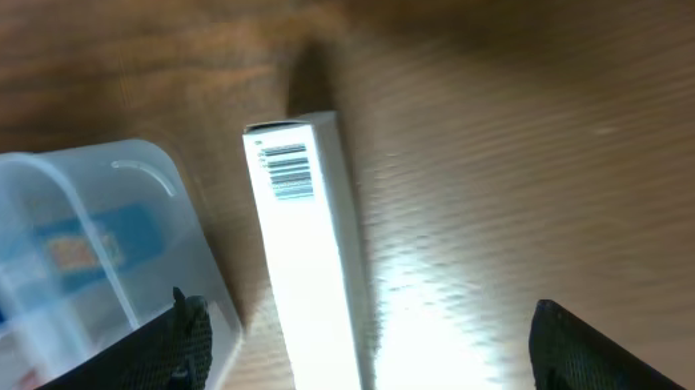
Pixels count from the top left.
Which is closer to the end-of-arm tool, the white box @ (296, 159) or the container @ (76, 241)?
The white box
